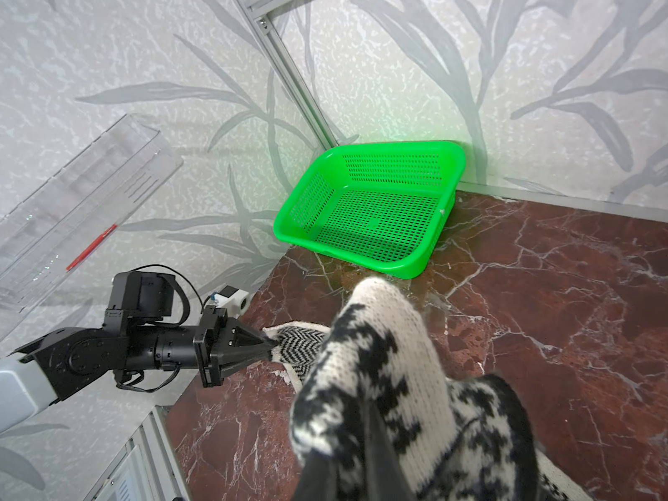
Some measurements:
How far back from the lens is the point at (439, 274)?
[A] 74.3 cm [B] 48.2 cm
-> B
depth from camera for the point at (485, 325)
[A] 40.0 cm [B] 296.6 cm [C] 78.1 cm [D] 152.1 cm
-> A
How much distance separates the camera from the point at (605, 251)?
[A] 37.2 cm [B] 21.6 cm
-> A
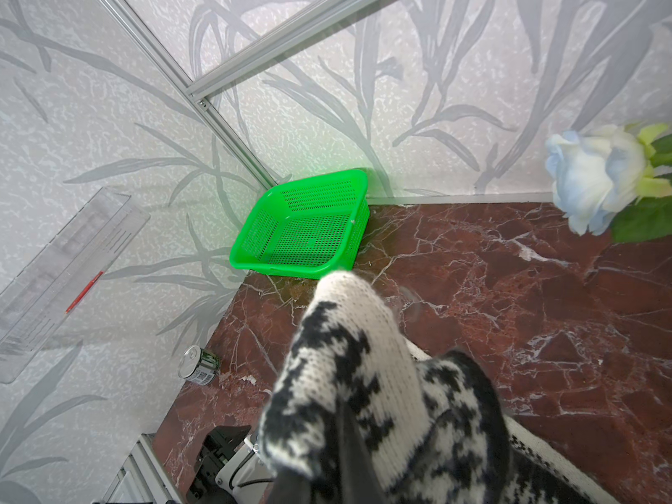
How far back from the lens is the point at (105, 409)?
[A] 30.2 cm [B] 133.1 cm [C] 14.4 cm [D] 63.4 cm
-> D
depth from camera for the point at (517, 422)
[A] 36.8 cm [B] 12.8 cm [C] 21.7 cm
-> A
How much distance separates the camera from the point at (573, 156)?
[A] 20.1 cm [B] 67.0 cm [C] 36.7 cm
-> A
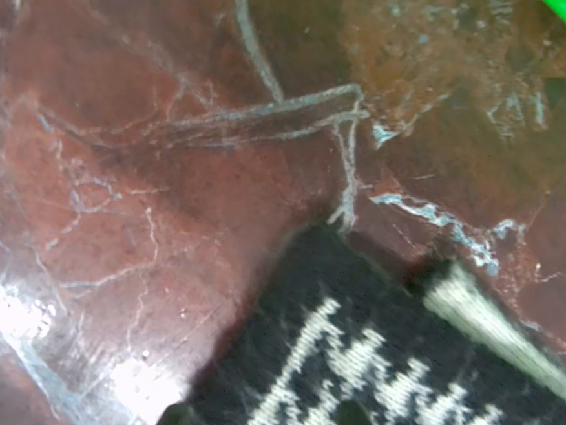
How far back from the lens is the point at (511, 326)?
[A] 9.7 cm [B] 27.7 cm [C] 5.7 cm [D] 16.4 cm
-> D
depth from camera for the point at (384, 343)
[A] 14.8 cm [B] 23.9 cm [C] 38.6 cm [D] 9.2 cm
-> A
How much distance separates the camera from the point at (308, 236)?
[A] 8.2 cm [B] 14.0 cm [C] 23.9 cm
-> B
